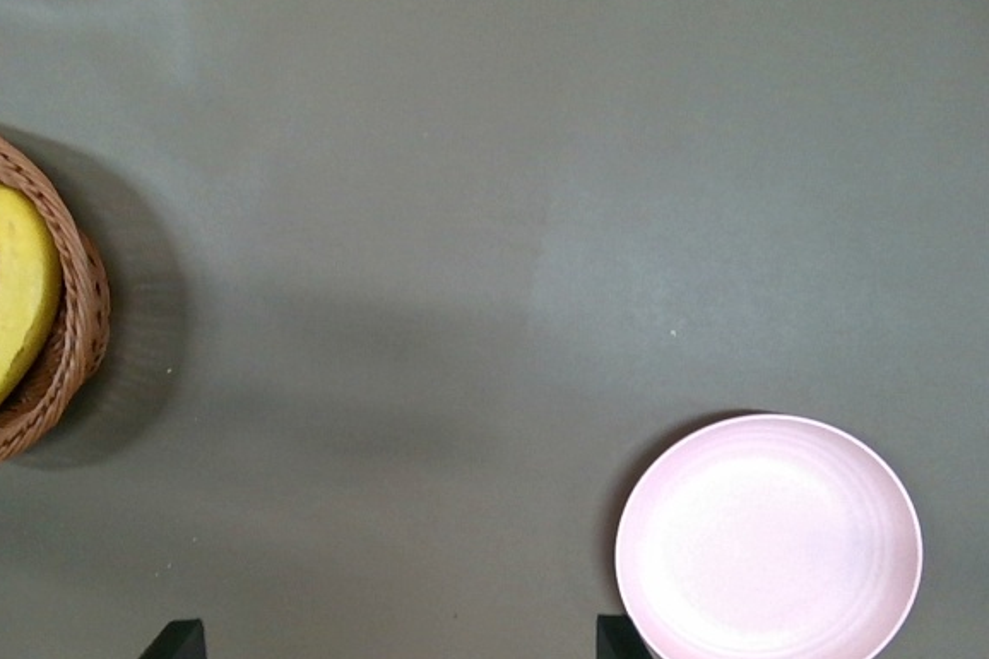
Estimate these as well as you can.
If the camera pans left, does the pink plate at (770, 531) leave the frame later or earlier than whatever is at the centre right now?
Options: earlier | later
earlier

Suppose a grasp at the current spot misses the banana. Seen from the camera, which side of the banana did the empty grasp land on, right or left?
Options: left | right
right

